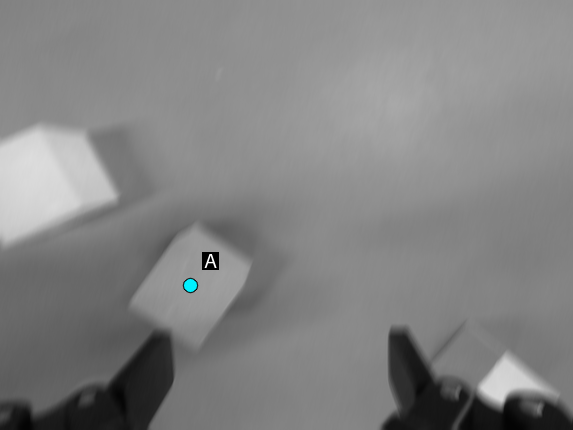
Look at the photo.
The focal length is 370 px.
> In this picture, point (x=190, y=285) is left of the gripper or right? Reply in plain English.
Hmm, left.
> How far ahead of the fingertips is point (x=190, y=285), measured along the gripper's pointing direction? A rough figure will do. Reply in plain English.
Roughly 10 cm ahead of the tips.
